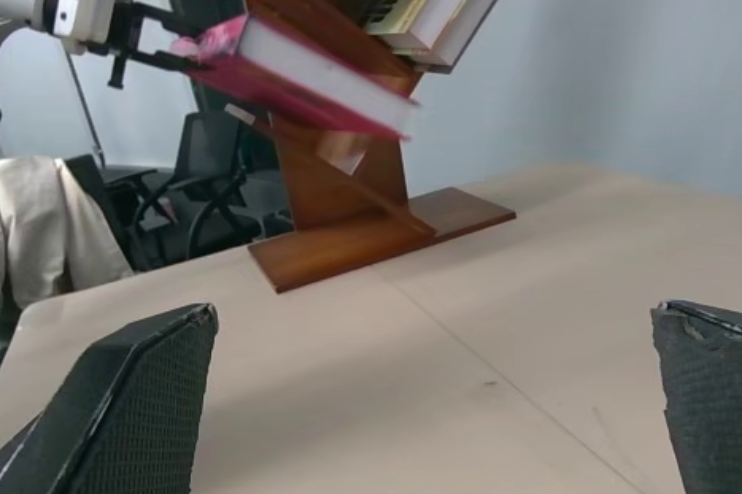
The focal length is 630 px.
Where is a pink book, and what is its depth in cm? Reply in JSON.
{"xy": [247, 57], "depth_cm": 45.8}
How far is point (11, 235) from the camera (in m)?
1.453
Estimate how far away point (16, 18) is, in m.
0.508
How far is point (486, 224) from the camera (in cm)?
72.4
